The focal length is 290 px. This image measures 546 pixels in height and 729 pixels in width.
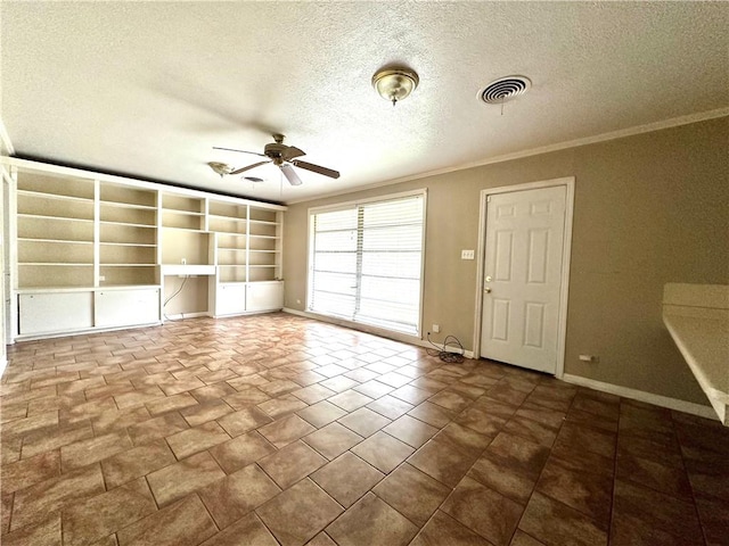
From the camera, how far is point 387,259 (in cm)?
495

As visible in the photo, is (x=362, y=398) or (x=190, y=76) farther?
(x=362, y=398)

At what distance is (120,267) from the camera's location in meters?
5.11

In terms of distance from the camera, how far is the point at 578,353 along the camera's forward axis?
10.2 feet

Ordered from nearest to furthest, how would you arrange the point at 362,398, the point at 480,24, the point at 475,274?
the point at 480,24
the point at 362,398
the point at 475,274

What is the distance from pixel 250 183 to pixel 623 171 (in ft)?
17.4

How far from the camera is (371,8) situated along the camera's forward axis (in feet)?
4.98

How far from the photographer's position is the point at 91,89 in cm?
232

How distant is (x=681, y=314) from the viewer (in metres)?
2.55

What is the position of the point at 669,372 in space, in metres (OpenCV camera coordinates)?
(2.77, 0.91, 2.61)

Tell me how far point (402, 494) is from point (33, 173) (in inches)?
250

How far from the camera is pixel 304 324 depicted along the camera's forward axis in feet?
18.4

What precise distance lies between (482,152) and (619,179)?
1.37m

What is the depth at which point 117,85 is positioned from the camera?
7.39 feet

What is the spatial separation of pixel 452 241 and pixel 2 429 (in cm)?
459

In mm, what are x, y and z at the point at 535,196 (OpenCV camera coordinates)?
(2017, -904, 3375)

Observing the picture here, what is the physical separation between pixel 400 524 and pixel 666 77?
330cm

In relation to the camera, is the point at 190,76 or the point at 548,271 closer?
the point at 190,76

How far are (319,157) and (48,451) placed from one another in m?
3.62

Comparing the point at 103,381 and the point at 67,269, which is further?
the point at 67,269

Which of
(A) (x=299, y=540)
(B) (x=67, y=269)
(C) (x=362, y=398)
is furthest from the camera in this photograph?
(B) (x=67, y=269)

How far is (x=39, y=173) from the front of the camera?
4242 millimetres

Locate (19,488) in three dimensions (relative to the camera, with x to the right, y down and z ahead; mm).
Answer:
(-1828, 1145, 1522)
